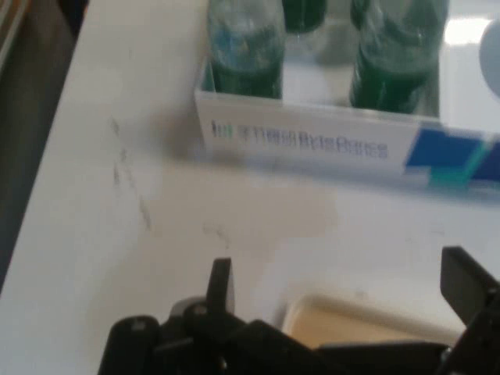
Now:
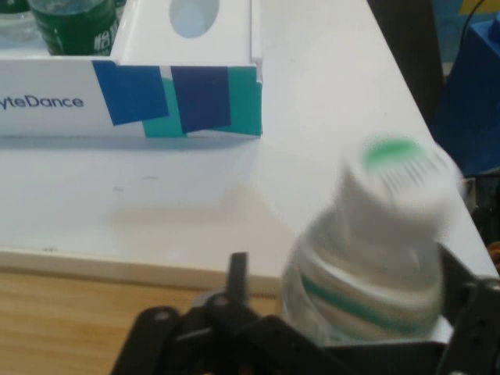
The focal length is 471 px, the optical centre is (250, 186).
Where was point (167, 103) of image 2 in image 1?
[469, 163]
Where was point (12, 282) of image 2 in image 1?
[338, 319]
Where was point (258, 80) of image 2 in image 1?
out of view
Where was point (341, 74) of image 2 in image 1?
out of view
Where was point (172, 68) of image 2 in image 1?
[496, 140]
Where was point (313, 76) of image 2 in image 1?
out of view
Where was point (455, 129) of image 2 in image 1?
out of view
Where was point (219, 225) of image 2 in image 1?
out of view
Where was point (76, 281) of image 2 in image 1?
[392, 328]
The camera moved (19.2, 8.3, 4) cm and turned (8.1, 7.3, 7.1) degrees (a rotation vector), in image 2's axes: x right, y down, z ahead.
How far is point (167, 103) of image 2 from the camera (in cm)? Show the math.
Same point in image 1: (469, 163)
Lens distortion: small
Without the rotation = (469, 163) rotated by (-8.1, -7.3, -7.1) degrees = (399, 207)
Disparity in x = 399 − 167 = 232 px
Pixels from centre = 399 − 250 = 149 px
Depth = (focal length × move right − pixels from centre × move ahead) / disparity = (471 × 19.2 − 149 × 4) / 232 = (9043.2 − 596) / 232 = 8447.2 / 232 = 36.4 cm
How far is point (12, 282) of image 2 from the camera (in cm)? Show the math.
Same point in image 1: (338, 319)
Lens distortion: small
Without the rotation = (338, 319) rotated by (-8.1, -7.3, -7.1) degrees = (300, 382)
Disparity in x = 300 − 12 = 288 px
Pixels from centre = 300 − 250 = 50 px
Depth = (focal length × move right − pixels from centre × move ahead) / disparity = (471 × 19.2 − 50 × 4) / 288 = (9043.2 − 200) / 288 = 8843.2 / 288 = 30.7 cm
